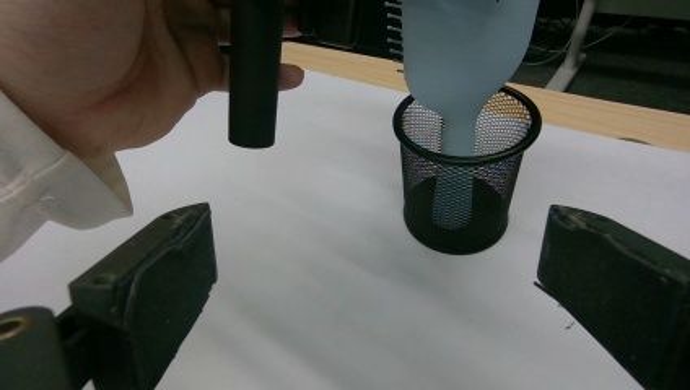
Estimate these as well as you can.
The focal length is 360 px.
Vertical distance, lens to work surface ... 24.0 centimetres.
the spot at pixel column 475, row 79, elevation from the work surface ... 13.9 centimetres.
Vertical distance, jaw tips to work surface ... 15.3 centimetres.
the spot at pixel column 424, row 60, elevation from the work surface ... 15.2 centimetres.
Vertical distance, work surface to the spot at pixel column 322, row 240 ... 0.0 centimetres.
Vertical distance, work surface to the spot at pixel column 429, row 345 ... 0.0 centimetres.
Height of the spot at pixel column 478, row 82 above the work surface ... 13.8 centimetres.
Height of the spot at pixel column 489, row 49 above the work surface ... 15.4 centimetres.
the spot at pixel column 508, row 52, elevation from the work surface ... 15.0 centimetres.
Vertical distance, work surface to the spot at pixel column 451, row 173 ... 8.5 centimetres.
